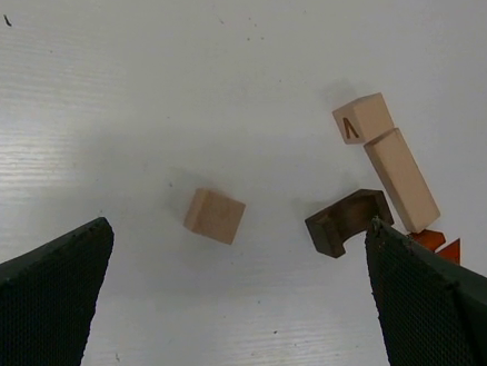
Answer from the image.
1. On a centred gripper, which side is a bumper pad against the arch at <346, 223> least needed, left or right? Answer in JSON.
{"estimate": "left"}
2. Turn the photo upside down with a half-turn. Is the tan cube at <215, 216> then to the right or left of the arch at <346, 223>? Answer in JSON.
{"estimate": "right"}
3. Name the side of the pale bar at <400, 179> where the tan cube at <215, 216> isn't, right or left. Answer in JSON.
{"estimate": "right"}
